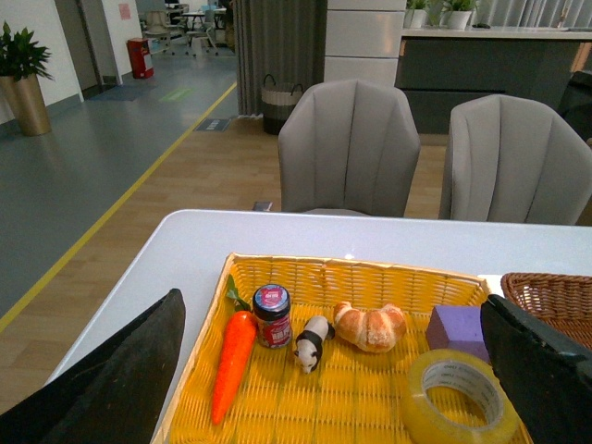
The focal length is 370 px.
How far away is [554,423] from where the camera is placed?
75 mm

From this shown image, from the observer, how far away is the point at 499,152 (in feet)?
3.266

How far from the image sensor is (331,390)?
17.27 inches

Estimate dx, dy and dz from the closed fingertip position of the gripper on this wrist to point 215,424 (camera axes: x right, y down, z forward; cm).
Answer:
(-9.3, 18.9, 28.8)

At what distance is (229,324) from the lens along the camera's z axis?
47.3 centimetres

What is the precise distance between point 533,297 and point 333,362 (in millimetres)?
313

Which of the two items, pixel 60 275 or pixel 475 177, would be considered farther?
pixel 60 275

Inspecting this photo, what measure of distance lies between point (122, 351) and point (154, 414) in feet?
0.070

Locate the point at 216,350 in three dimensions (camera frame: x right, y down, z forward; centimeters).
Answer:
(-9.4, 14.9, 44.4)

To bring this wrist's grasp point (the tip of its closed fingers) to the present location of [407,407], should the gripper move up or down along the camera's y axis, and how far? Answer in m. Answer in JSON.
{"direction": "down", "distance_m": 0.171}

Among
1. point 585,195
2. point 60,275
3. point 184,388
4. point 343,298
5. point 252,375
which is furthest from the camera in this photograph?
point 60,275

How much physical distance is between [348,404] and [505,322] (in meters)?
0.382

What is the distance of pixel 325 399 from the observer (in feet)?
1.408

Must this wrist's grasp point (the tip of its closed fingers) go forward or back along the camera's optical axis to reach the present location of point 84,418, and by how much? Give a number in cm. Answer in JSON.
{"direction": "back", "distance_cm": 4.1}

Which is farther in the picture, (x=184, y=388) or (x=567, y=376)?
(x=184, y=388)

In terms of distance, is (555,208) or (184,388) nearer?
(184,388)

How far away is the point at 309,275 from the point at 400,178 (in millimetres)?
579

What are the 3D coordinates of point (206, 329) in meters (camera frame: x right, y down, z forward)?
(-0.104, 0.121, 0.433)

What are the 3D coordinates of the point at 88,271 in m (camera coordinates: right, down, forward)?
(-1.001, 0.216, 1.773)

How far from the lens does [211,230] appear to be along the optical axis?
30.32 inches

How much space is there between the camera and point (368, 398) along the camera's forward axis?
431mm

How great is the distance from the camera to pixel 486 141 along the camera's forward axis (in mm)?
981

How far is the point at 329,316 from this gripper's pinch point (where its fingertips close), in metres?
0.445

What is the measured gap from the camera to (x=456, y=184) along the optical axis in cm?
96.9

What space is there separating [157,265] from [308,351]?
14.13 inches

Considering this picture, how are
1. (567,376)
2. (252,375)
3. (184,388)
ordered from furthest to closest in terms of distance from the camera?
(252,375)
(184,388)
(567,376)

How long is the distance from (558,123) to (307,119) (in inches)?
26.33
